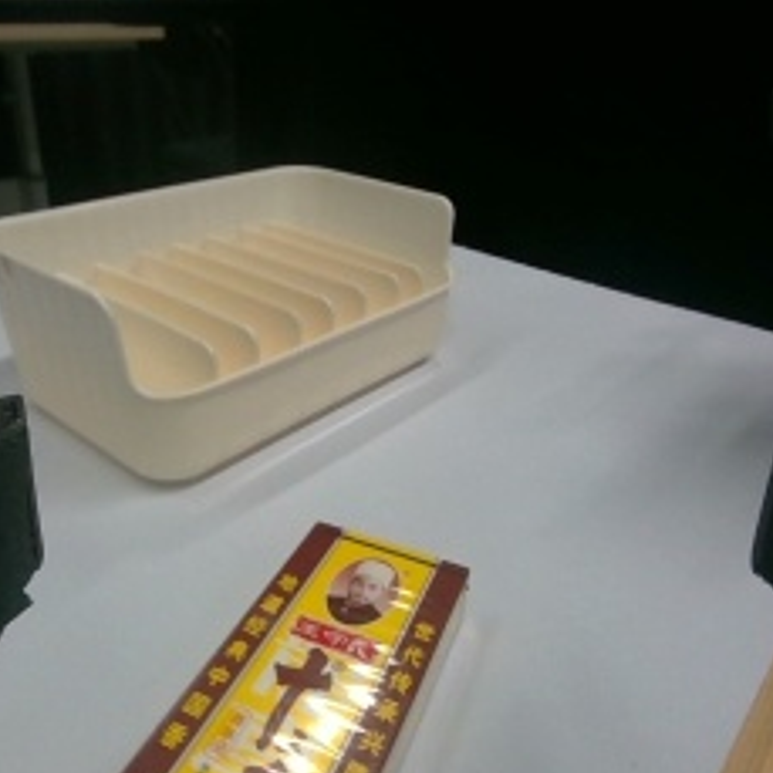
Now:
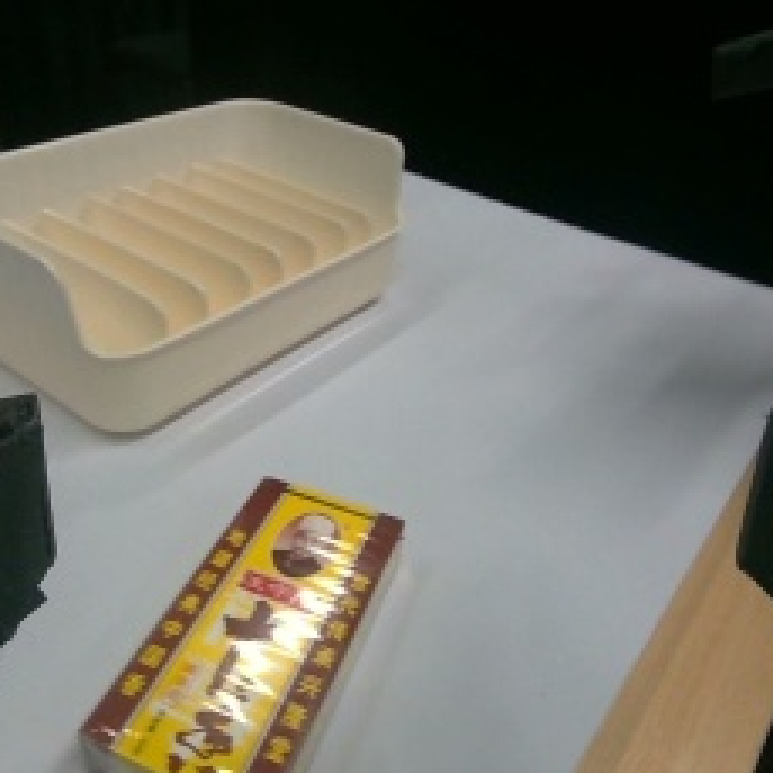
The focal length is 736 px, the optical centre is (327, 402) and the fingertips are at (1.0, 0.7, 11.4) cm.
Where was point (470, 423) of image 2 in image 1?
[530, 477]
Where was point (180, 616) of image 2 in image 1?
[227, 662]
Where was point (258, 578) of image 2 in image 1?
[312, 625]
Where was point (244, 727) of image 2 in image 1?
out of view
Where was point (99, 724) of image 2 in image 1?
out of view
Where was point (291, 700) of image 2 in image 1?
[352, 757]
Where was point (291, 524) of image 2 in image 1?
[347, 570]
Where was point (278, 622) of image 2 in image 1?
[334, 672]
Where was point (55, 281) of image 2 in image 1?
[106, 316]
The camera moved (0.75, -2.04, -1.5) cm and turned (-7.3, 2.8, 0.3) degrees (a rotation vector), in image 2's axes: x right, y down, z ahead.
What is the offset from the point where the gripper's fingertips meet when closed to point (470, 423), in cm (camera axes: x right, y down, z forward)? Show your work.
Same point in image 1: (530, 477)
Lens distortion: small
Corrected for the turn = (530, 477) rotated by (7.3, -2.8, -0.3) degrees = (491, 382)
Shift in y = 382 - 423 = -41 px
Pixels from centre = 382 - 402 = -20 px
Depth = (focal length * move down - pixels from centre * move ahead) / shift = (736 * (-2.04) - (-20) * (-1.5)) / (-41) = (-1501.44 - 30) / (-41) = -1531.44 / (-41) = 37.4 cm
Right of the camera = (x - centre x) * depth / focal length = (470 - 327) * 37.4 / 736 = 7.3 cm
Down from the camera = (y - centre y) * depth / focal length = (423 - 402) * 37.4 / 736 = 1.1 cm
From the fingertips = (right, down, depth) - fingertips = (7.3, 1.1, 37.4) - (1.0, 0.7, 11.4) = (6.3, 0.4, 26.0) cm
Between the fingers? no
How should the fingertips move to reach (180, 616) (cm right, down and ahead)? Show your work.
Same point in image 1: (227, 662)
Lens distortion: small
Corrected for the turn = (227, 662) rotated by (7.3, -2.8, -0.3) degrees = (195, 563)
Shift in y = 563 - 616 = -53 px
Pixels from centre = 563 - 402 = 161 px
Depth = (focal length * move down - pixels from centre * move ahead) / shift = (736 * (-2.04) - 161 * (-1.5)) / (-53) = (-1501.44 - (-241.5)) / (-53) = -1259.94 / (-53) = 23.8 cm
Right of the camera = (x - centre x) * depth / focal length = (180 - 327) * 23.8 / 736 = -4.8 cm
Down from the camera = (y - centre y) * depth / focal length = (616 - 402) * 23.8 / 736 = 6.9 cm
From the fingertips = (right, down, depth) - fingertips = (-4.8, 6.9, 23.8) - (1.0, 0.7, 11.4) = (-5.8, 6.2, 12.4) cm
Between the fingers? no
